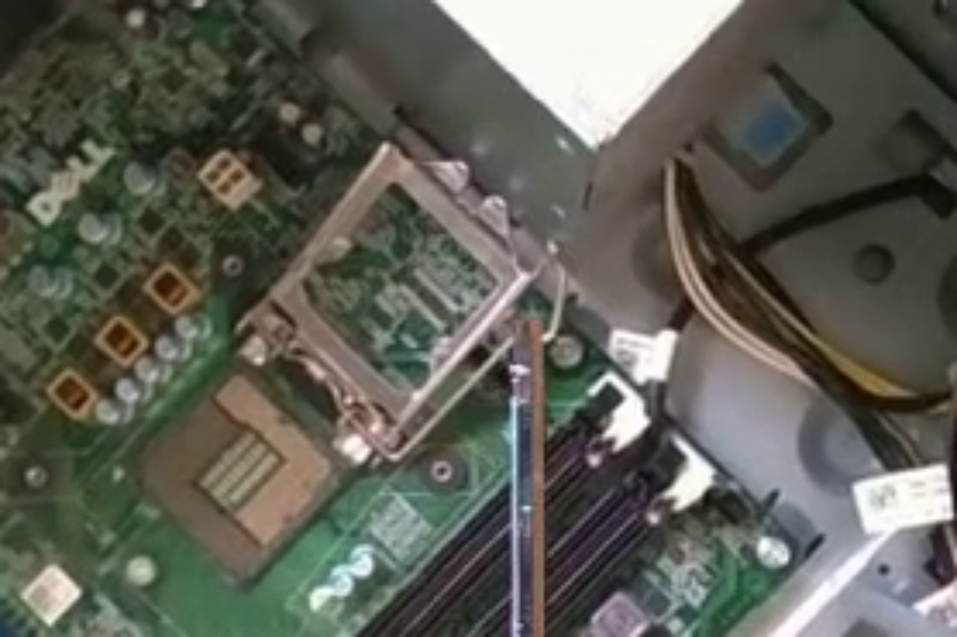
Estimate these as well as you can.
Facing the same way as the lens, would the processor chip at (239, 476) be off to your left or right?
left

To tow the motherboard at (77, 580) further from the centre of the photo, which side of it should the rope be tied to, left or right?
left

Which direction, left or right, would you tug the processor chip at (239, 476) to get it nearer the middle of the image?
right

